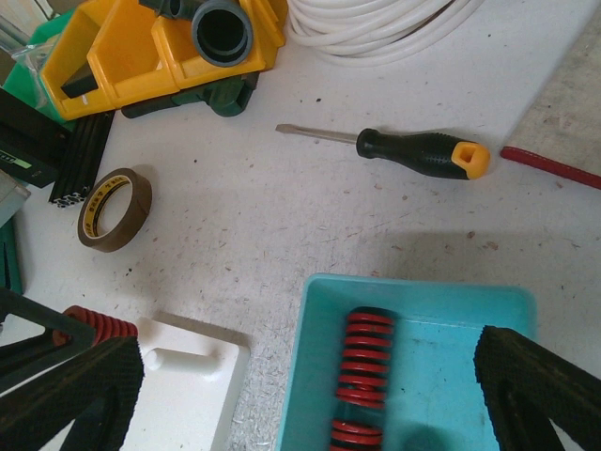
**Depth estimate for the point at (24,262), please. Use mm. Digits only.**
484

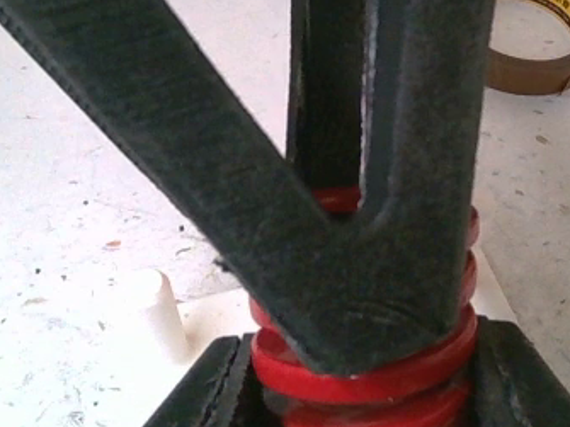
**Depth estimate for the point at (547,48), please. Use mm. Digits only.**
384

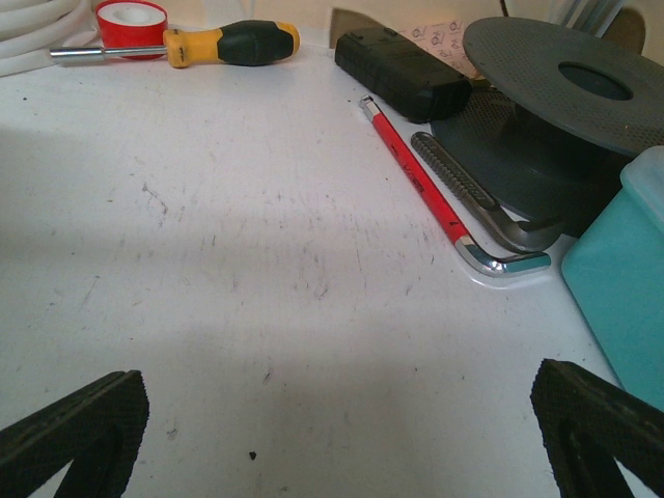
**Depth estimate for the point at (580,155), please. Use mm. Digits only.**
273

